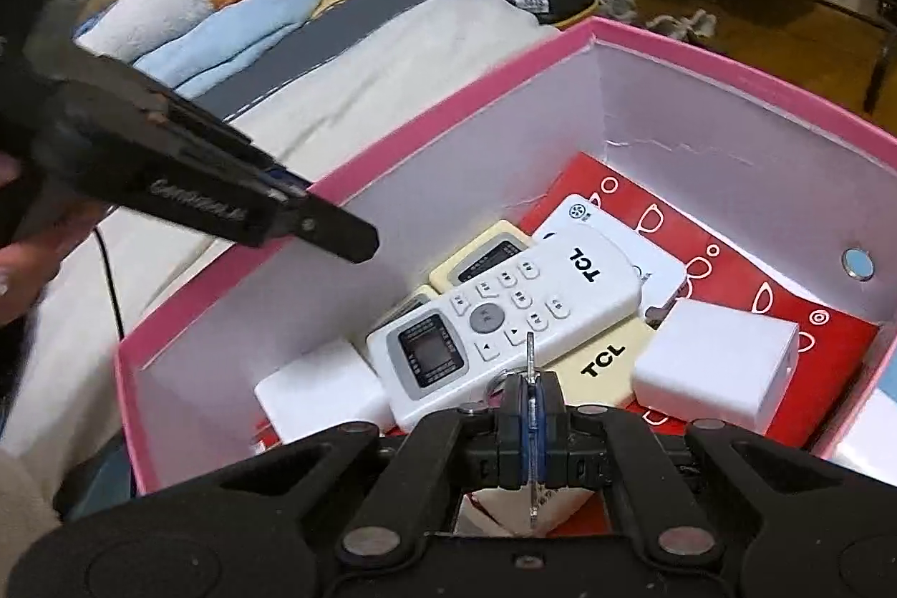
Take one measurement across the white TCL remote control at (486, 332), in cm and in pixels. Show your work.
Actual span ≈ 12.1 cm
Edges: (385, 389), (625, 256)
Span in the image = √((625 - 385)² + (389 - 256)²) = 274 px
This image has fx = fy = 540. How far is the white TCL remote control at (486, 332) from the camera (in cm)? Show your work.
Depth = focal length · actual span / span in the image = 540 · 12.1 / 274 = 23.8 cm
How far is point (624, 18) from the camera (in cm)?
125.2
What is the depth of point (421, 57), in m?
0.48
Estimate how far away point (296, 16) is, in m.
0.61
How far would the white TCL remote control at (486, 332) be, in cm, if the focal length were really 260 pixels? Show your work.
Depth = focal length · actual span / span in the image = 260 · 12.1 / 274 = 11.5 cm
